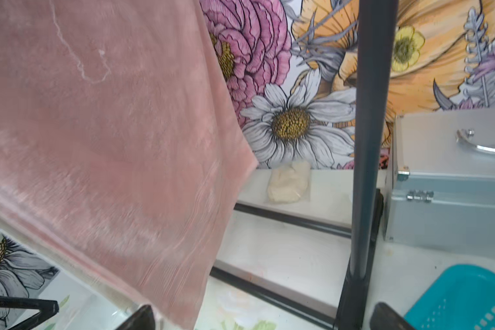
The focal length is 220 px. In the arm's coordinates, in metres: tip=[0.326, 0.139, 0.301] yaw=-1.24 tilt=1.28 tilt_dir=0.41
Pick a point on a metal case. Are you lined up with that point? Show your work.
Metal case: at (486, 197)
Spot straight below the gripper: below the picture
Offset right in the picture ≈ 0.254 m
Offset up in the picture ≈ 0.167 m
Picture right, in the arm's axes = (cos(yaw), sin(yaw)) = (cos(-1.24), sin(-1.24)) = (0.325, -0.946)
Picture up, in the arm's axes = (-sin(yaw), cos(yaw)) = (0.946, 0.325)
Move = offset right · picture right + offset up · picture up = 0.254 · (0.325, -0.946) + 0.167 · (0.946, 0.325) = (0.241, -0.186) m
Target = tip + move = (0.326, 0.139) + (0.241, -0.186) = (0.567, -0.047) m
Distance to move = √(0.241² + (-0.186)²) = 0.304 m
Lined up (within 0.02 m)? 0.304 ≥ 0.02, so no
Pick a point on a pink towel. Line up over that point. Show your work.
Pink towel: at (125, 96)
Spot straight below the gripper: below the picture
Offset right in the picture ≈ -0.143 m
Offset up in the picture ≈ 0.199 m
Picture right, in the arm's axes = (cos(yaw), sin(yaw)) = (cos(-1.24), sin(-1.24)) = (0.325, -0.946)
Picture up, in the arm's axes = (-sin(yaw), cos(yaw)) = (0.946, 0.325)
Move = offset right · picture right + offset up · picture up = -0.143 · (0.325, -0.946) + 0.199 · (0.946, 0.325) = (0.142, 0.200) m
Target = tip + move = (0.326, 0.139) + (0.142, 0.200) = (0.468, 0.339) m
Distance to move = √(0.142² + 0.200²) = 0.245 m
Lined up to begin with (within 0.02 m)? 0.245 ≥ 0.02, so no
